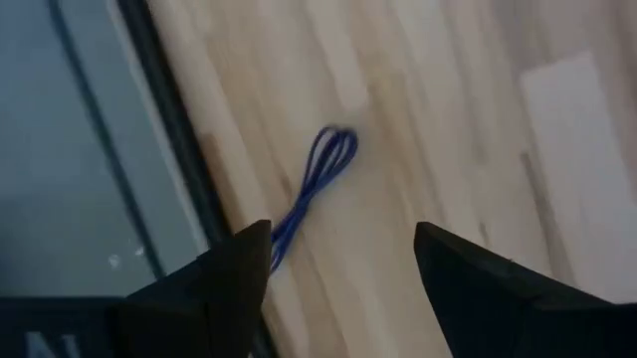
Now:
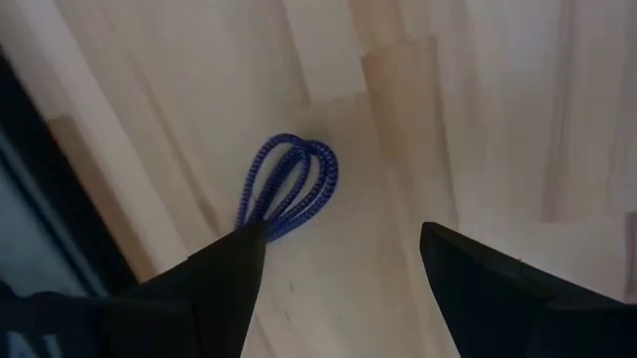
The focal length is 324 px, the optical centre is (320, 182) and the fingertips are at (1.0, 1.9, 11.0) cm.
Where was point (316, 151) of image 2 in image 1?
[347, 135]
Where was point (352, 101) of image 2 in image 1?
[365, 109]
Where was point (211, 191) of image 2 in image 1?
[289, 170]
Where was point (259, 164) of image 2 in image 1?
[314, 147]
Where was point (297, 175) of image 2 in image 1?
[336, 152]
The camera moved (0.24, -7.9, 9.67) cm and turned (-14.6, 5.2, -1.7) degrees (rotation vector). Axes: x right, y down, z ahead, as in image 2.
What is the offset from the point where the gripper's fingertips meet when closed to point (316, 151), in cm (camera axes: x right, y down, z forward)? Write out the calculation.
In image 1: (347, 135)
Lens distortion: small
With the camera's turn undone = (347, 135) rotated by (14.6, -5.2, 1.7) degrees = (321, 46)
Shift in y = 46 - 151 = -105 px
Pixels from centre = 46 - 182 = -136 px
Depth = (focal length * move down - pixels from centre * move ahead) / shift = (324 * (-7.9) - (-136) * 9.67) / (-105) = (-2559.6 - (-1315.12)) / (-105) = -1244.48 / (-105) = 11.9 cm
Right of the camera = (x - centre x) * depth / focal length = (316 - 320) * 11.9 / 324 = -0.1 cm
Down from the camera = (y - centre y) * depth / focal length = (151 - 182) * 11.9 / 324 = -1.1 cm
From the fingertips = (right, down, depth) - fingertips = (-0.1, -1.1, 11.9) - (1.0, 1.9, 11.0) = (-1.1, -3.0, 0.9) cm
Between the fingers? no
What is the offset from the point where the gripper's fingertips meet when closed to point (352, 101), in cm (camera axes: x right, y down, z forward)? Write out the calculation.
In image 1: (365, 109)
Lens distortion: small
With the camera's turn undone = (365, 109) rotated by (14.6, -5.2, 1.7) degrees = (342, 17)
Shift in y = 17 - 101 = -84 px
Pixels from centre = 17 - 182 = -165 px
Depth = (focal length * move down - pixels from centre * move ahead) / shift = (324 * (-7.9) - (-165) * 9.67) / (-84) = (-2559.6 - (-1595.55)) / (-84) = -964.05 / (-84) = 11.5 cm
Right of the camera = (x - centre x) * depth / focal length = (352 - 320) * 11.5 / 324 = 1.1 cm
Down from the camera = (y - centre y) * depth / focal length = (101 - 182) * 11.5 / 324 = -2.9 cm
From the fingertips = (right, down, depth) - fingertips = (1.1, -2.9, 11.5) - (1.0, 1.9, 11.0) = (0.1, -4.8, 0.5) cm
Between the fingers? no
